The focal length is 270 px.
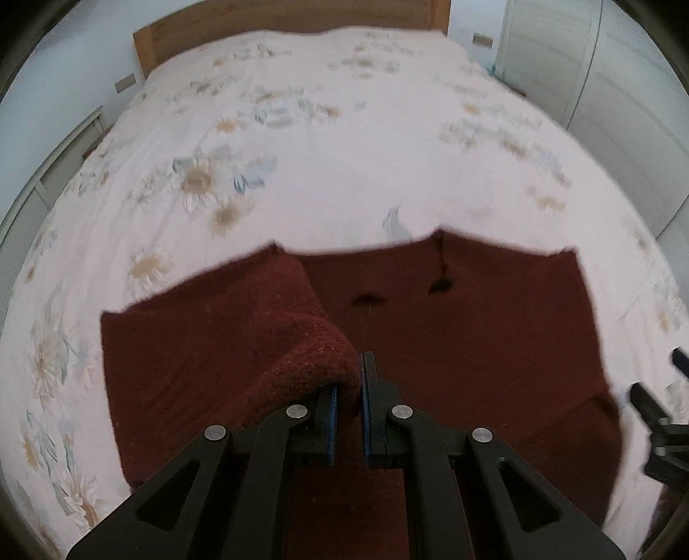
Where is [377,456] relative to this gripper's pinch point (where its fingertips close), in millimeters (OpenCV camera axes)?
(9, 11, -68)

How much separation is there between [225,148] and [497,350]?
1.567 feet

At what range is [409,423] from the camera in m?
0.07

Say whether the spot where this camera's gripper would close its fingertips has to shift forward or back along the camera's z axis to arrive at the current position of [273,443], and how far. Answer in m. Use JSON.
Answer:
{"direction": "back", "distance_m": 0.070}

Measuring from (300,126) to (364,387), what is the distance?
453mm

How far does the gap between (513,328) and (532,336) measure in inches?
0.97

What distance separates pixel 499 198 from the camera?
0.991 ft

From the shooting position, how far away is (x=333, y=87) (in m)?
0.52

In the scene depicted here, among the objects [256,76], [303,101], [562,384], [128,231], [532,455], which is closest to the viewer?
[532,455]

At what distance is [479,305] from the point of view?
8.62 inches

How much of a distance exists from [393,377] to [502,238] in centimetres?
20.8

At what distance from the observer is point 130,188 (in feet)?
1.10

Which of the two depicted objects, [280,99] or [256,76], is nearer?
[280,99]

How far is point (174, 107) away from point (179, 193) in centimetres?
57.8

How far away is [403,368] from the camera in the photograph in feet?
0.64

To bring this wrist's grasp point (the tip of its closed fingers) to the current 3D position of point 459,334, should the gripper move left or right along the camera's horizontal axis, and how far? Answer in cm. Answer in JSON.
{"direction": "right", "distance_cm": 9.5}

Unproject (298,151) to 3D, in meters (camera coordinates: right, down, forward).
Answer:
(-0.071, -0.204, 0.348)

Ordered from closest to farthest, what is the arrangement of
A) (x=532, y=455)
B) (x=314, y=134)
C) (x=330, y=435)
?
(x=330, y=435) < (x=532, y=455) < (x=314, y=134)

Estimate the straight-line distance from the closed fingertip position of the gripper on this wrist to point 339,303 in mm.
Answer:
93

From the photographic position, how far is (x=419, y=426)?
0.225 feet

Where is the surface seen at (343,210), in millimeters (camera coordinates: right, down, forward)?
(-3, -87, 281)

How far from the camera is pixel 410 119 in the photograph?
0.42m

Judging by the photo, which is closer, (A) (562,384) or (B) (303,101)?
(A) (562,384)

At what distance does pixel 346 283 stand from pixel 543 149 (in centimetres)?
56.4

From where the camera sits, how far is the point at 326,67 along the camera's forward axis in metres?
0.64

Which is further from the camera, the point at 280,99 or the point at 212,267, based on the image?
the point at 280,99

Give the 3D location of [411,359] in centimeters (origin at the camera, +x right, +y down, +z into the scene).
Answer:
(5.1, 5.4, 19.8)
